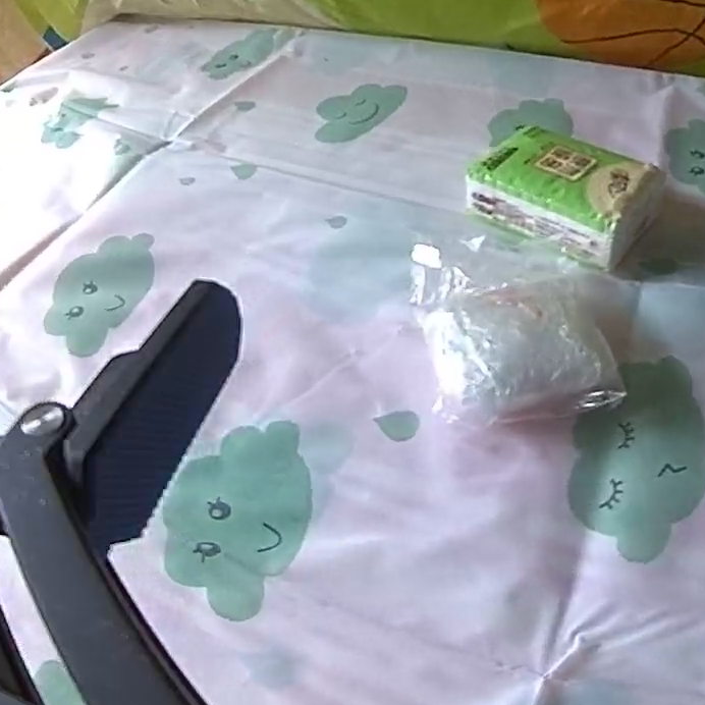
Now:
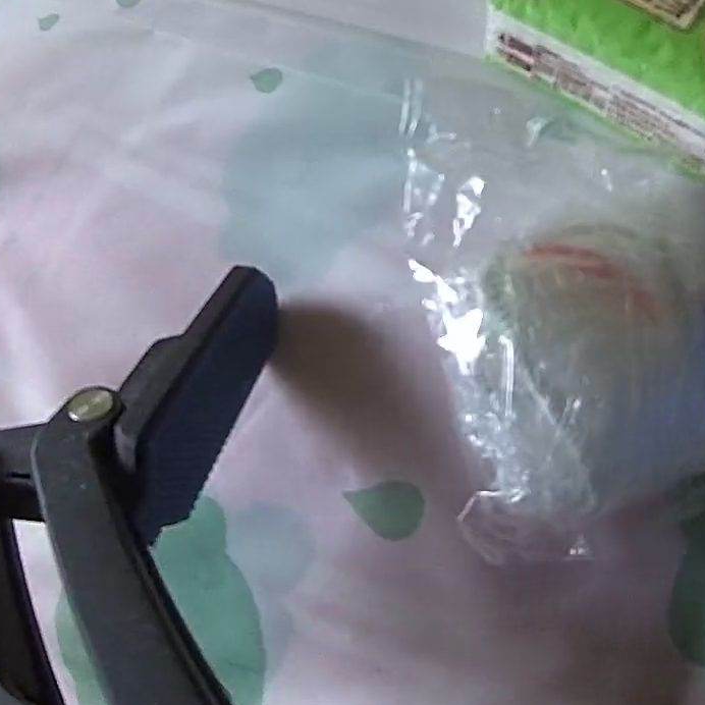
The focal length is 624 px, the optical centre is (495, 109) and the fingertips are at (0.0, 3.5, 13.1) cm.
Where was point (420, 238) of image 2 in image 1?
[425, 296]
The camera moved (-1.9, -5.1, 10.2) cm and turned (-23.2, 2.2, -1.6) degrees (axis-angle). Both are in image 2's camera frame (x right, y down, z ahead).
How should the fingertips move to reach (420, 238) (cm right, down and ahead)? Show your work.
Same point in image 1: (425, 296)
Lens distortion: small
Without the rotation = (425, 296) rotated by (23.2, -2.2, 1.6) degrees = (402, 36)
Disparity in y = 36 - 238 = -202 px
Pixels from centre = 36 - 109 = -73 px
Depth = (focal length * move down - pixels from centre * move ahead) / disparity = (624 * (-5.1) - (-73) * 10.2) / (-202) = (-3182.4 - (-744.6)) / (-202) = -2437.8 / (-202) = 12.1 cm
Right of the camera = (x - centre x) * depth / focal length = (420 - 495) * 12.1 / 624 = -1.5 cm
Down from the camera = (y - centre y) * depth / focal length = (238 - 109) * 12.1 / 624 = 2.5 cm
From the fingertips = (right, down, depth) - fingertips = (-1.5, 2.5, 12.1) - (0.0, 3.5, 13.1) = (-1.5, -1.0, -1.0) cm
Would the fingertips close on that exact spot? maybe
